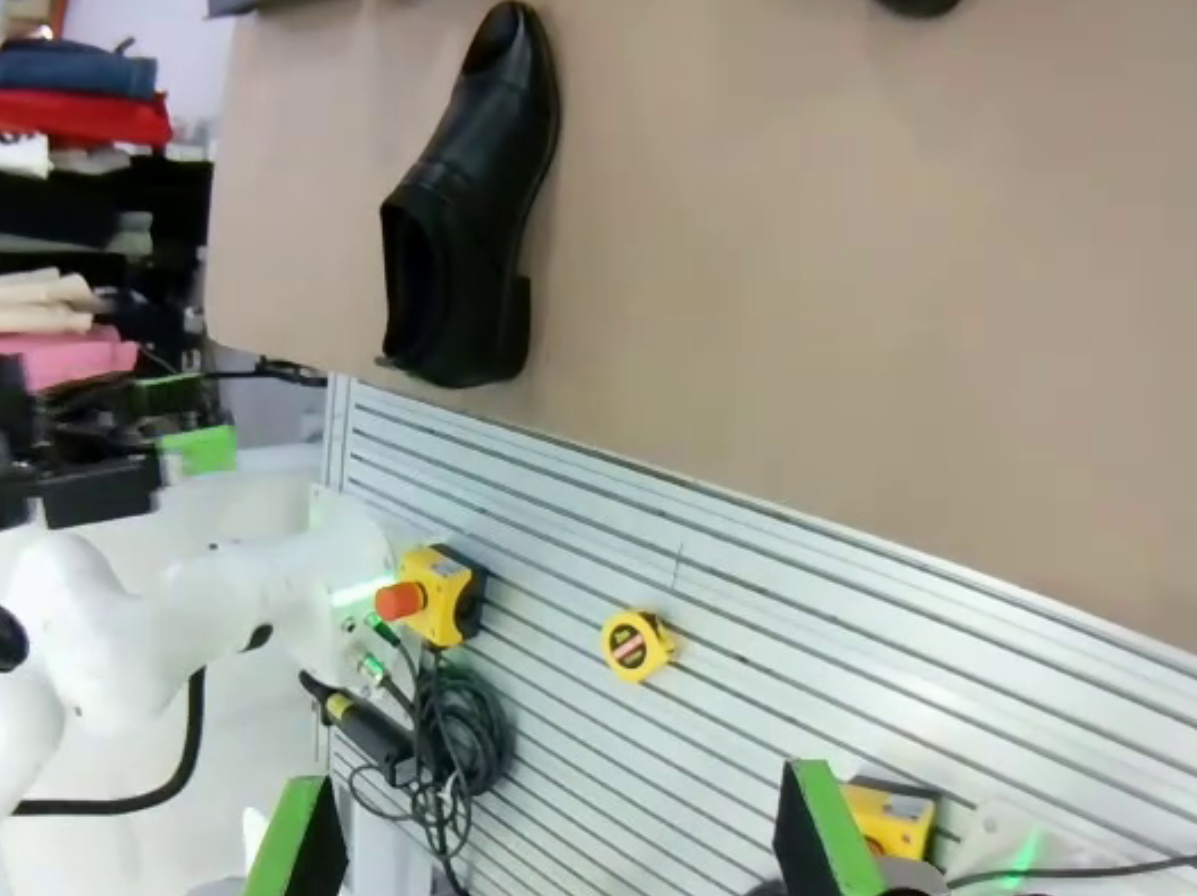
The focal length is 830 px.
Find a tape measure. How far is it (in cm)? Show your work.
Pixel: (633, 637)
Edges: (616, 614), (653, 672)
Size in the image = sqrt((653 - 616)^2 + (672 - 614)^2) = 69 px
Actual size: about 5.7 cm
Distance from the camera = focal length * actual size / size in the image = 830 * 5.7 / 69 = 68.6 cm
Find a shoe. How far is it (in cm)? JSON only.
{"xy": [458, 330], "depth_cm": 49.7}
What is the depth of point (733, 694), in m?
0.653
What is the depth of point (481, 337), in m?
0.510
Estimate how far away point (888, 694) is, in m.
0.557
